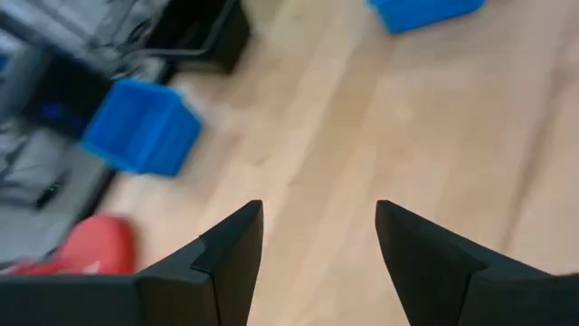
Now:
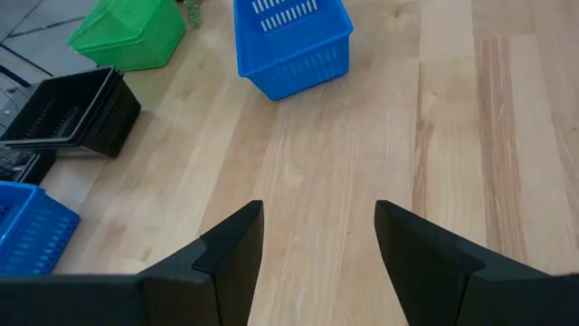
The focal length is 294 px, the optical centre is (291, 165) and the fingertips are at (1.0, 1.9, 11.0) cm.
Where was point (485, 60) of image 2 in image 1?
out of view
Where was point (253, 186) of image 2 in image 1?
[362, 116]
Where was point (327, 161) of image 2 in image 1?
[443, 102]
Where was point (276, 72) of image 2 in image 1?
[403, 3]
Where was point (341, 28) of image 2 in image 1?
out of view
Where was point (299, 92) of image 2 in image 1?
[423, 26]
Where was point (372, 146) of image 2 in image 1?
[495, 91]
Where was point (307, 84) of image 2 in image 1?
[432, 18]
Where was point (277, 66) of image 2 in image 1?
out of view
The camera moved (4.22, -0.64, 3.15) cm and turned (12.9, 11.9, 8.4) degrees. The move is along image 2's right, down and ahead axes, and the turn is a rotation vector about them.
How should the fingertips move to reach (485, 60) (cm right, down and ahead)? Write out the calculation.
In image 1: out of view, so can't triangulate
Estimated depth ~ 26.2 cm
Right of the camera ~ 17.5 cm
Down from the camera ~ -9.5 cm
From the fingertips = (right, down, depth) - fingertips = (17.5, -9.5, 26.2) - (1.0, 1.9, 11.0) = (16.5, -11.4, 15.2) cm
Between the fingers? no
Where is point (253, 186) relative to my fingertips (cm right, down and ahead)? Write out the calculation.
In image 1: (362, 116)
Lens distortion: small
With the camera's turn undone = (362, 116) rotated by (-12.9, -11.9, -8.4) degrees = (296, 178)
Disparity in x = 296 - 253 = 43 px
Pixels from centre = 296 - 291 = 5 px
Depth = (focal length * move right - pixels from centre * move ahead) / disparity = (294 * 4.22 - 5 * 3.15) / 43 = (1240.68 - 15.75) / 43 = 1224.93 / 43 = 28.5 cm
Right of the camera = (x - centre x) * depth / focal length = (253 - 291) * 28.5 / 294 = -3.7 cm
Down from the camera = (y - centre y) * depth / focal length = (186 - 165) * 28.5 / 294 = 2.0 cm
From the fingertips = (right, down, depth) - fingertips = (-3.7, 2.0, 28.5) - (1.0, 1.9, 11.0) = (-4.7, 0.1, 17.5) cm
Between the fingers? no
